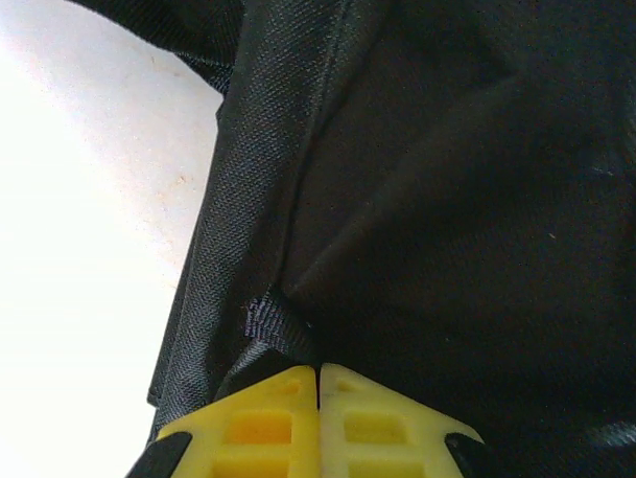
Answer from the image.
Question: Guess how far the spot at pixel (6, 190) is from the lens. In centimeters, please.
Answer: 18.1

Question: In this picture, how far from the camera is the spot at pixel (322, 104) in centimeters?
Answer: 11.3

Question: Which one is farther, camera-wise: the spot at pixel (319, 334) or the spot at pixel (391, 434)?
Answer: spot at pixel (319, 334)

